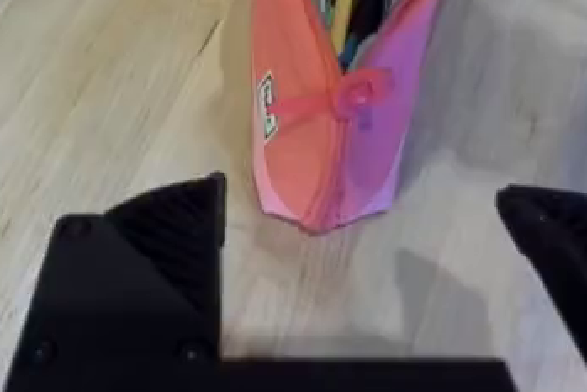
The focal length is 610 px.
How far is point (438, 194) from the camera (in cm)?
36.2
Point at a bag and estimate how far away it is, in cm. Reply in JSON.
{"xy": [333, 98], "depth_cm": 28.2}
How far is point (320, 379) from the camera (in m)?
0.092
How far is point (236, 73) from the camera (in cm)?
39.6
